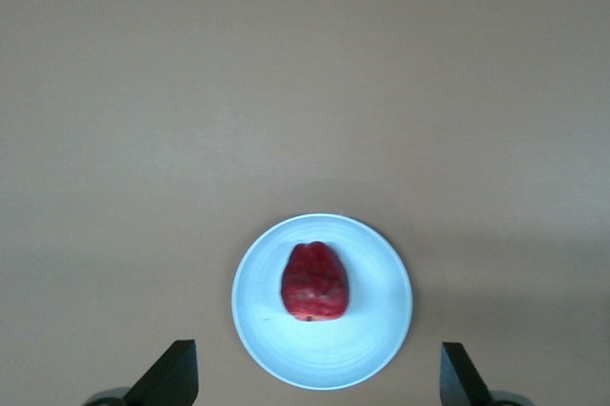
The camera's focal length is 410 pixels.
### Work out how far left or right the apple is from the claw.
Left 1.8 cm

